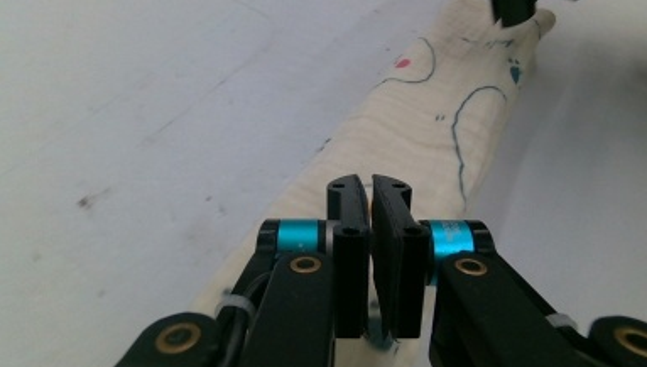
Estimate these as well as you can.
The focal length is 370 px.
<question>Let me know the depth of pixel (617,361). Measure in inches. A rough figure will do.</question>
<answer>2 inches</answer>
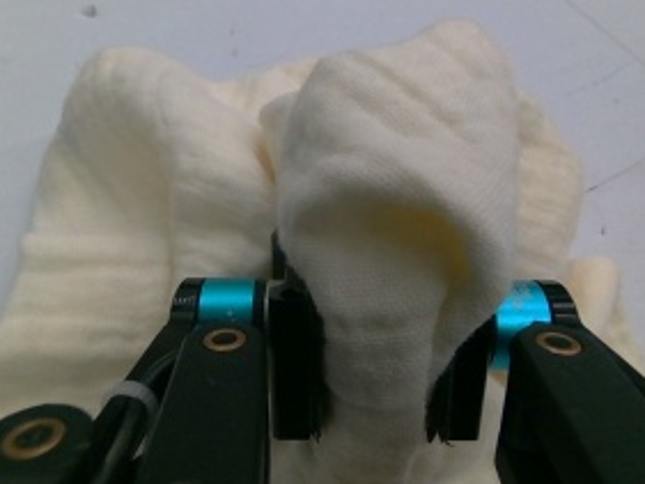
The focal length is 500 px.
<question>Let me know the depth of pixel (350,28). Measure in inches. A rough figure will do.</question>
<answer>8 inches</answer>
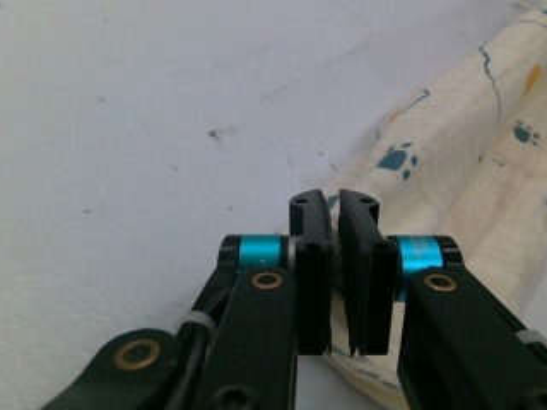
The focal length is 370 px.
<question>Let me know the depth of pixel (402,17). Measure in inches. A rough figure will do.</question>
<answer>12 inches</answer>
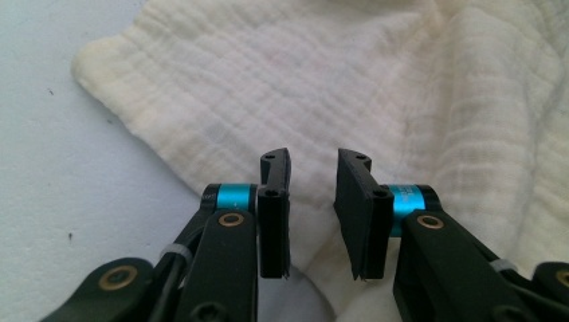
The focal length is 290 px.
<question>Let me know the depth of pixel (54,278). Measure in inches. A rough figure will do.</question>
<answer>4 inches</answer>
